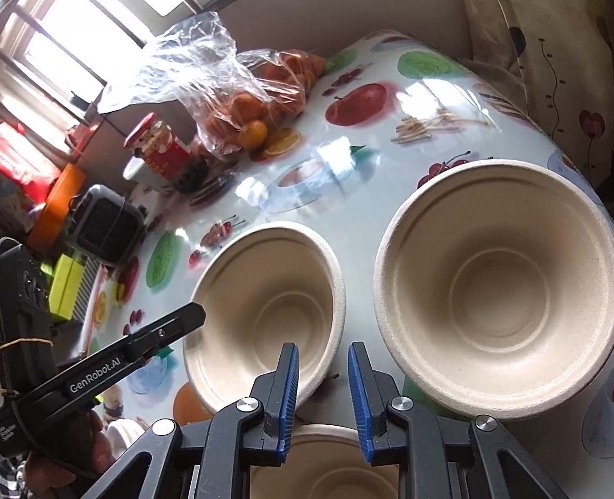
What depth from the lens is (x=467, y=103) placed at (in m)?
0.212

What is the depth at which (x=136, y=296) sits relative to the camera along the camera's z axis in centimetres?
35.7

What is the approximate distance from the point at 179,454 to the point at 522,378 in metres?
0.145

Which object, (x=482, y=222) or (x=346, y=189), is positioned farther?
(x=346, y=189)

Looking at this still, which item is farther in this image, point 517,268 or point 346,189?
point 346,189

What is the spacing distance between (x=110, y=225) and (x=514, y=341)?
0.540 metres

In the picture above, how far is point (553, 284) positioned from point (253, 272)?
0.205 m

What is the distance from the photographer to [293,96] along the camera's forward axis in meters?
0.331

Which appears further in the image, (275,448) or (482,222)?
(482,222)

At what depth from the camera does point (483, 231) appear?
0.143 meters

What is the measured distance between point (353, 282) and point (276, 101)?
0.862 ft

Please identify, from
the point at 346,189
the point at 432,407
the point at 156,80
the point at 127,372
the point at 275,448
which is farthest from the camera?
the point at 156,80

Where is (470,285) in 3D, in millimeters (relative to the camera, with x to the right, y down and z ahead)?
(99, 20, 147)

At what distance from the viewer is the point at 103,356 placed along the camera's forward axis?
0.331 feet

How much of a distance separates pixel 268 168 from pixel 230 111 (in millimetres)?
105

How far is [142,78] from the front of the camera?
1.061 feet

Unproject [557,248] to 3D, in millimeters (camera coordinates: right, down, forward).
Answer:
(139, -6, 109)

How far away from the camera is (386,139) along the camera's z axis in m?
0.247

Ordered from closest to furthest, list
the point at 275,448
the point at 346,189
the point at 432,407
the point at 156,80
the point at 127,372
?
1. the point at 275,448
2. the point at 127,372
3. the point at 432,407
4. the point at 346,189
5. the point at 156,80

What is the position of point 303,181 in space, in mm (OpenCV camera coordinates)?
(-4, -70, 277)

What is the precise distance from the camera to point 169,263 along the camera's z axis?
0.337 meters

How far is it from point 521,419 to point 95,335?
1.982 feet

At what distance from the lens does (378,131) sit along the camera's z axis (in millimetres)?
258
